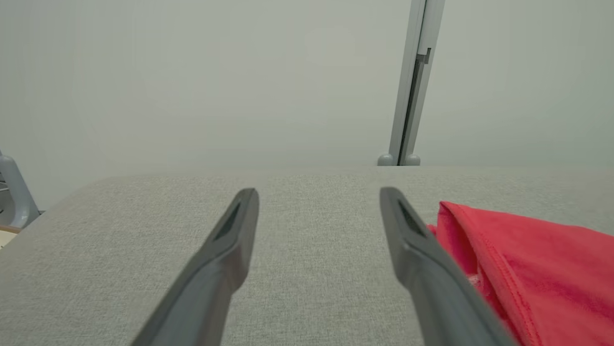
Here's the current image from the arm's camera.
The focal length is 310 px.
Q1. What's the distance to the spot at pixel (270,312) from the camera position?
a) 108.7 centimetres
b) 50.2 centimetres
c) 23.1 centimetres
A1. c

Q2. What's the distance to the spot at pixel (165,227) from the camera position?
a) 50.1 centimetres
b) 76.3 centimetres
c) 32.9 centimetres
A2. c

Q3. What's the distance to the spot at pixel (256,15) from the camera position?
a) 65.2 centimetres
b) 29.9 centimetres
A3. a

